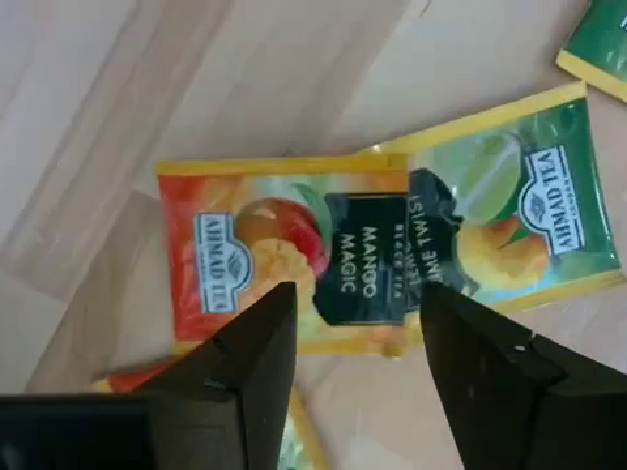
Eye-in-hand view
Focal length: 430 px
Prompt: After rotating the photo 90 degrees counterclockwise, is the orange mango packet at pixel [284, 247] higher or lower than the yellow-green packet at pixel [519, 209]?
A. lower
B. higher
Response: A. lower

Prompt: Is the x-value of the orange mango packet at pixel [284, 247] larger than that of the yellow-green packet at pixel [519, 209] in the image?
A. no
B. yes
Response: A. no

